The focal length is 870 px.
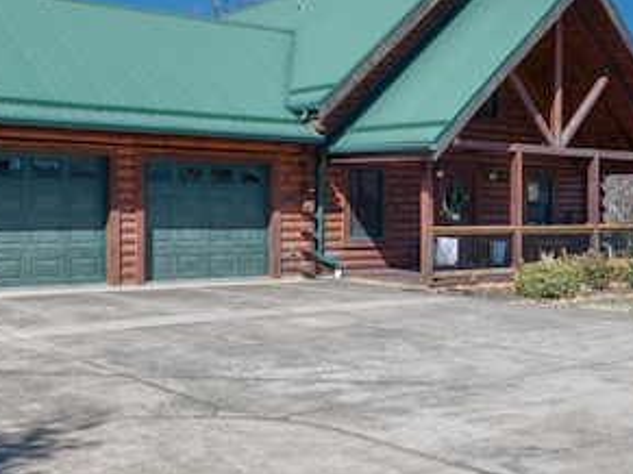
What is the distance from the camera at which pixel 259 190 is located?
18307 millimetres

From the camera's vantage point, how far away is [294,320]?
12224mm

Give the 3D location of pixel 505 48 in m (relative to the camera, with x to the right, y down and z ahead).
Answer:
(3.63, -3.63, 16.91)

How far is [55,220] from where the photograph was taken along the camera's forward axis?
1573cm

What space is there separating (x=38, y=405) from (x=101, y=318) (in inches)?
198

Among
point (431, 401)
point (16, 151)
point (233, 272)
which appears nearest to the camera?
point (431, 401)

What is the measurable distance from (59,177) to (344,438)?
1097 cm

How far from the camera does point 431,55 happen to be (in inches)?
739

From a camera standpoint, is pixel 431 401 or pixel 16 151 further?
pixel 16 151

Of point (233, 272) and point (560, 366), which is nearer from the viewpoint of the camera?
point (560, 366)

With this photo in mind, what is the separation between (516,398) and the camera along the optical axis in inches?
298

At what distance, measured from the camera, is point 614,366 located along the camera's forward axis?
9.17 m

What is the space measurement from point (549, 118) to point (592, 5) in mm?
2652

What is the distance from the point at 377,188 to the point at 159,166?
18.3 feet

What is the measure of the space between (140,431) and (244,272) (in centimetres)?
1178

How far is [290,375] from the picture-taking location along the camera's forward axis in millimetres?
8476

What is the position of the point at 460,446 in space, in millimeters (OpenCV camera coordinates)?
(972, 1427, 6031)

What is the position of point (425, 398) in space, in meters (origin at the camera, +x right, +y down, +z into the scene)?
(0.92, 1.38, 7.51)

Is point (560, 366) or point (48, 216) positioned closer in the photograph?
point (560, 366)

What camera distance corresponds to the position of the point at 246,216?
18153 millimetres

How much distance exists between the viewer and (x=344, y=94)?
1787 centimetres

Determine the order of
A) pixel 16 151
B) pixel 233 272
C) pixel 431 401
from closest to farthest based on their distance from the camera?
pixel 431 401, pixel 16 151, pixel 233 272

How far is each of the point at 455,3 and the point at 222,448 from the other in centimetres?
1645
